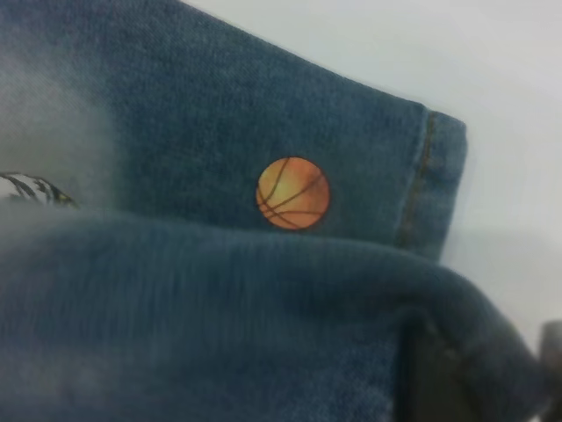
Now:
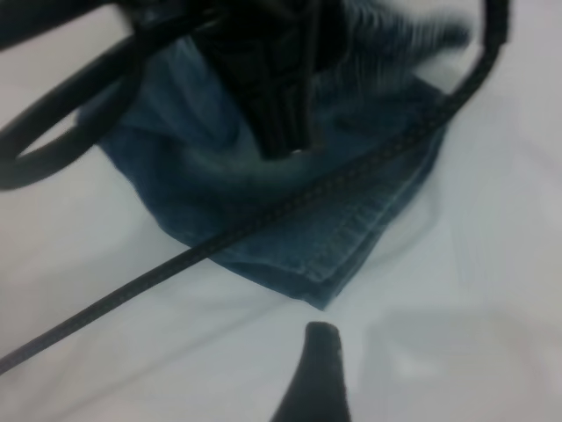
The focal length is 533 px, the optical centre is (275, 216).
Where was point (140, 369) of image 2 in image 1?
out of view
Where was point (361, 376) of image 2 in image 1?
out of view
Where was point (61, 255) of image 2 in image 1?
out of view
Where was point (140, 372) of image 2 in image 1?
out of view
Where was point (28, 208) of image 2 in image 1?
out of view
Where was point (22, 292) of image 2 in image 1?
out of view
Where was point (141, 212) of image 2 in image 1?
out of view
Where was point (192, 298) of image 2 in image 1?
out of view
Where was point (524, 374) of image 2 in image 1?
out of view
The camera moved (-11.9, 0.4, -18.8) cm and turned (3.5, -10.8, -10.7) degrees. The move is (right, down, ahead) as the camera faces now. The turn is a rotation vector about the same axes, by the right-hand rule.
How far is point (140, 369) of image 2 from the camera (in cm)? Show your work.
In image 1: out of view, so can't triangulate
Estimated depth ≈ 42.4 cm
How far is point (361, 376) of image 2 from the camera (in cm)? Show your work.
In image 1: out of view, so can't triangulate
Estimated depth ≈ 39.8 cm
